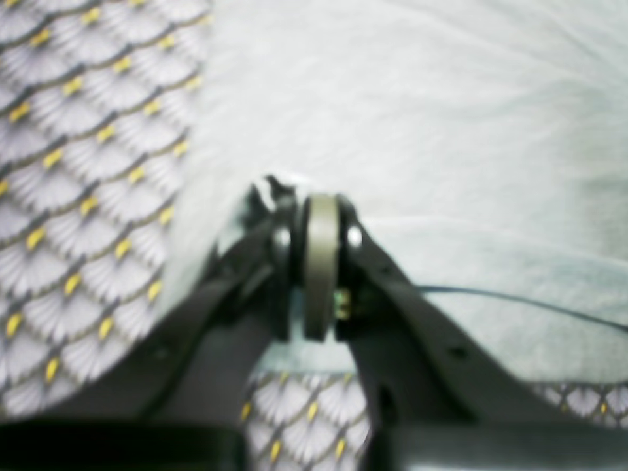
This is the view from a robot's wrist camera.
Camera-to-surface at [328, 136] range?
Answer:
~23.0 centimetres
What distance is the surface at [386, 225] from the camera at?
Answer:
~23.4 centimetres
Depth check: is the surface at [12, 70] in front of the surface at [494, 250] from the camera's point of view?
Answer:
Yes
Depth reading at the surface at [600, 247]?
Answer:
~28.6 centimetres
